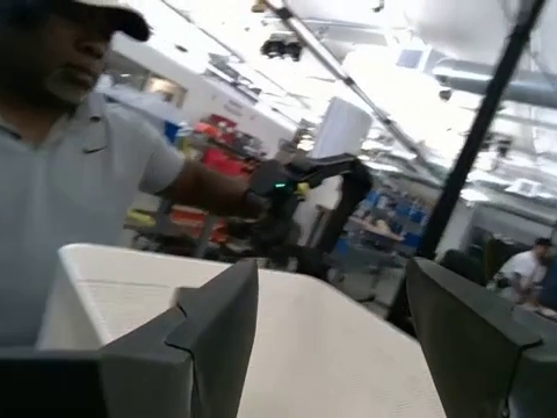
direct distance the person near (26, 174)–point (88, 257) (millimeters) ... 322
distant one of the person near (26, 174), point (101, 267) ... person near (26, 174)
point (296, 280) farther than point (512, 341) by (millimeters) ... 402
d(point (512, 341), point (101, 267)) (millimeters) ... 293
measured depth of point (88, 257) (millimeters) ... 286
